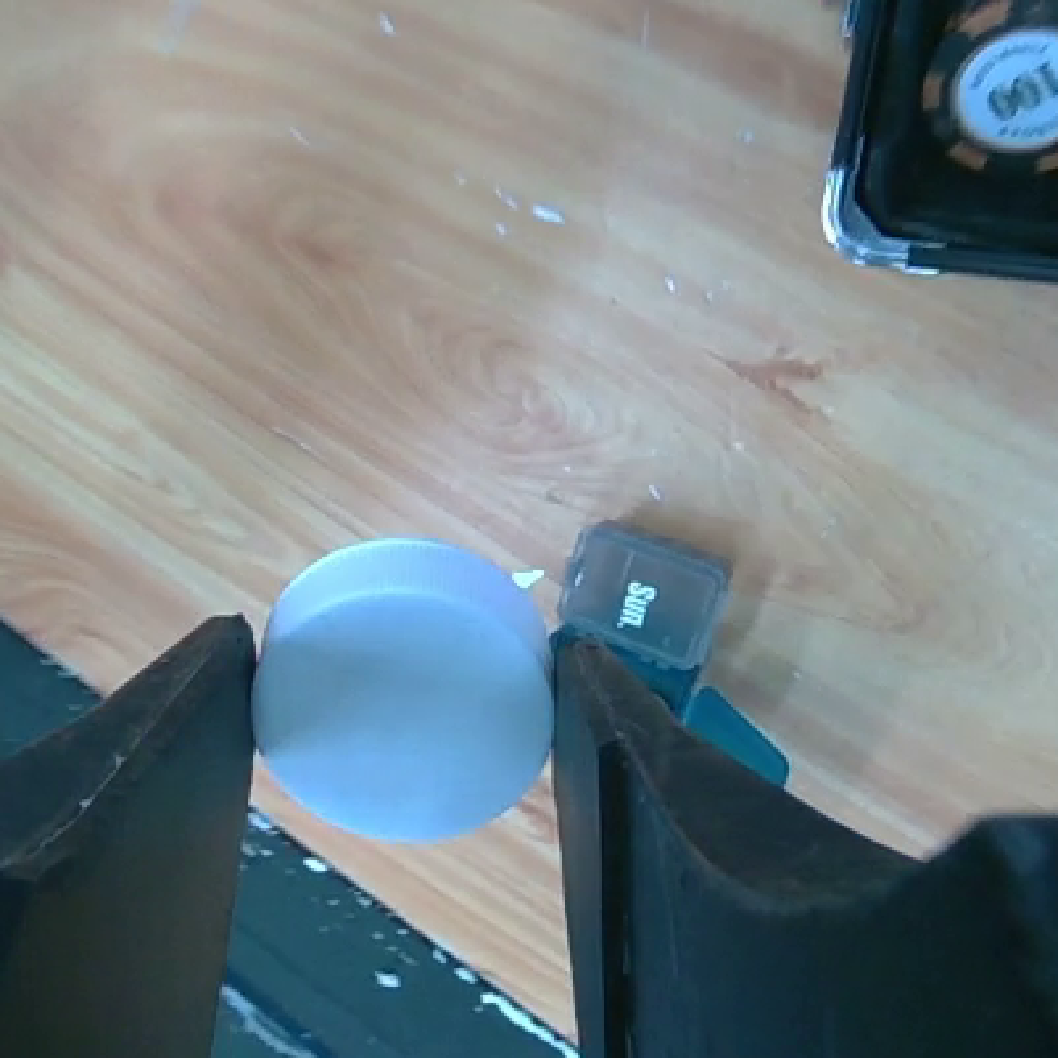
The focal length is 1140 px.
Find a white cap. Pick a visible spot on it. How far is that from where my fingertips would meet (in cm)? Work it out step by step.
Where the fingertips would meet: at (402, 648), depth ≈ 14.9 cm
White cap: at (399, 700), depth ≈ 13.7 cm
Forward = object depth − fingertip depth = 13.7 − 14.9 = -1.2 cm
Right of the fingertips ≈ 0.0 cm
Down from the fingertips ≈ 0.5 cm
Total distance = √(forward² + right² + down²) = √((-1.2)² + 0.0² + 0.5²) = 1.3 cm
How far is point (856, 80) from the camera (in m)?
0.23
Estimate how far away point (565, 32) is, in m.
0.29
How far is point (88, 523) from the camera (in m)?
0.38
